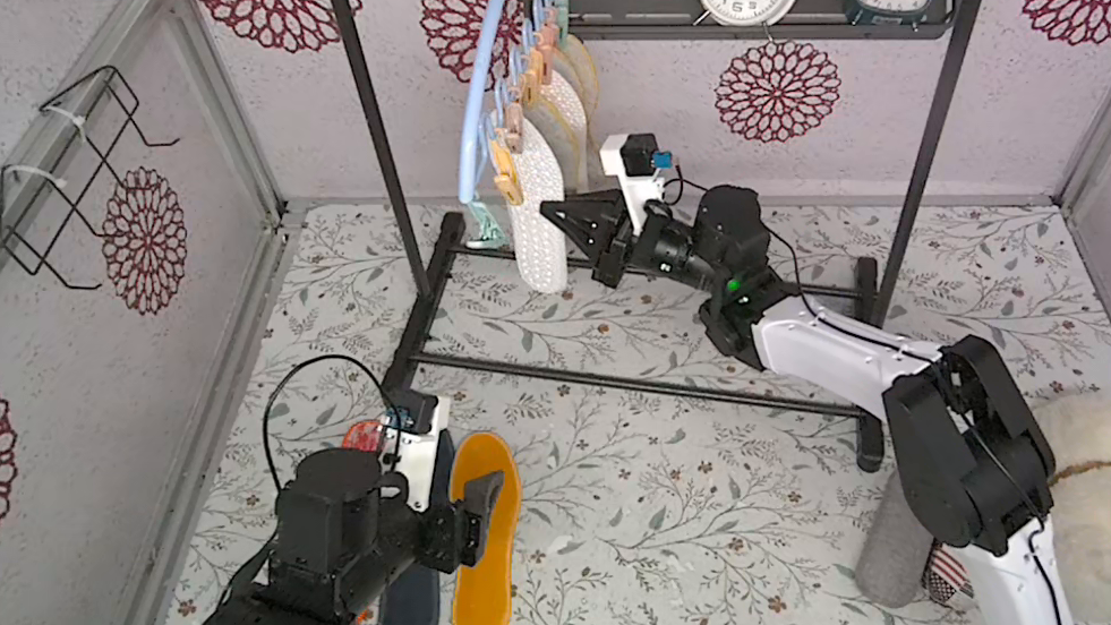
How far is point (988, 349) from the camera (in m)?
0.612
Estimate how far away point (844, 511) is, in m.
0.938
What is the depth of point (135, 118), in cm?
87.6
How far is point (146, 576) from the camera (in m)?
0.940
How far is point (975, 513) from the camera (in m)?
0.581
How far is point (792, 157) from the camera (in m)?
1.241
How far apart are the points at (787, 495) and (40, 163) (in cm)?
80.7
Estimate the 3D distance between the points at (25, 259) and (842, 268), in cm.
92.0
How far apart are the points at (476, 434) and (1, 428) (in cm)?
45.3
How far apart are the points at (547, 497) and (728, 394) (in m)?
0.250
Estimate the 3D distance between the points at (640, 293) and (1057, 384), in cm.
53.6
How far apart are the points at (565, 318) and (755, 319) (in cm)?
40.5
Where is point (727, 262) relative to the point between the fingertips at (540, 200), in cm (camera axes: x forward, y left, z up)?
-7.7, -17.8, -6.3
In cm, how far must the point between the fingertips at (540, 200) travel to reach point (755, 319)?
24.9
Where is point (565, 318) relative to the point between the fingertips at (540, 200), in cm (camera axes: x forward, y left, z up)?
26.3, -0.4, -12.9
